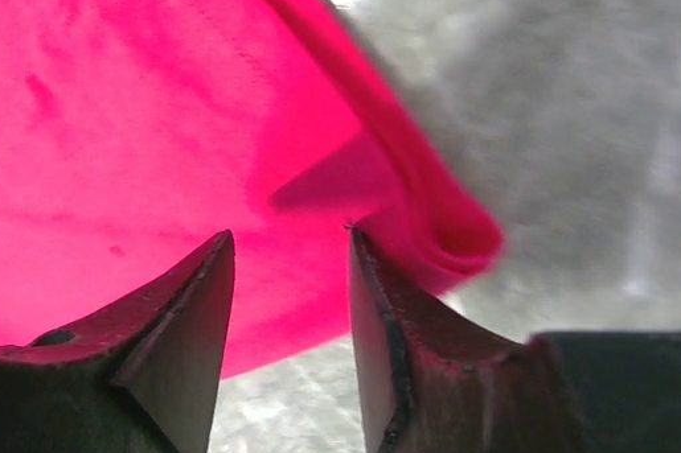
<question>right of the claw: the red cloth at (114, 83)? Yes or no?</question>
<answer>No</answer>
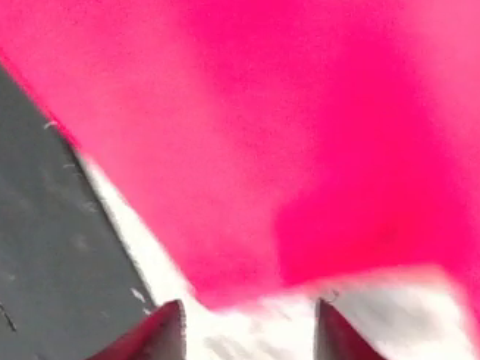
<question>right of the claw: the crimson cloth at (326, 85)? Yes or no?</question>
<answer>Yes</answer>
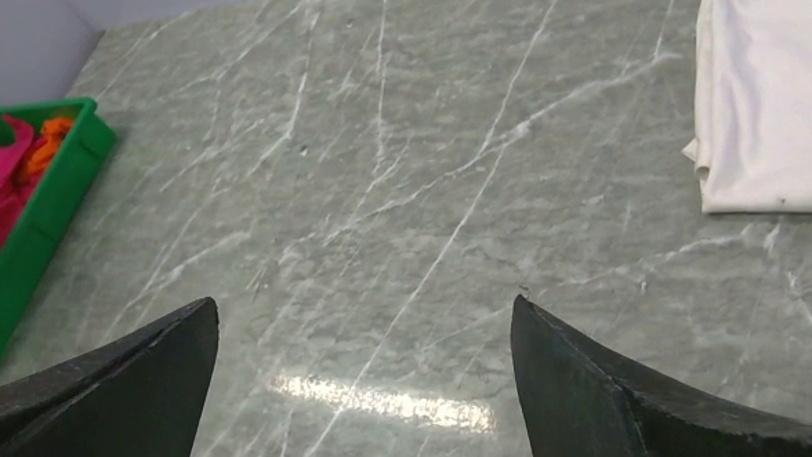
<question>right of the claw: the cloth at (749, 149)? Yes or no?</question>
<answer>Yes</answer>
